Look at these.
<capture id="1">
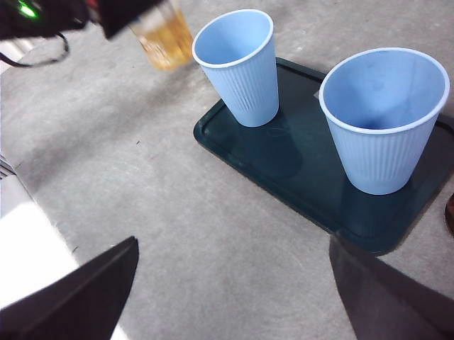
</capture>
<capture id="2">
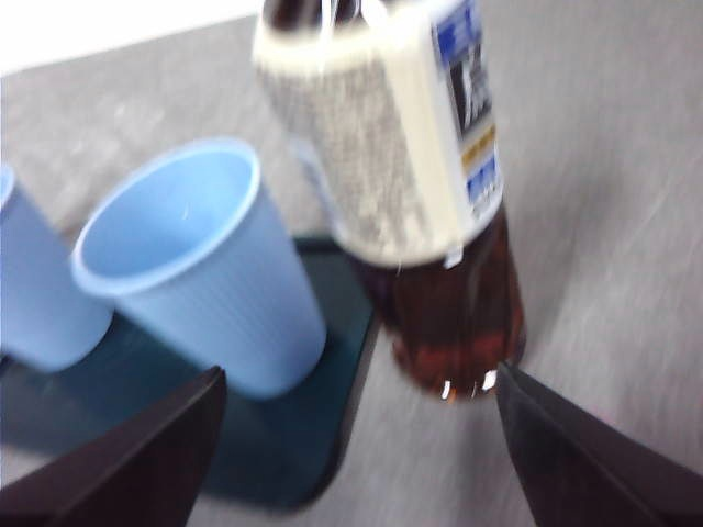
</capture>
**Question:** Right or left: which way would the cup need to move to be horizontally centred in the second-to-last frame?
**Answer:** Left.

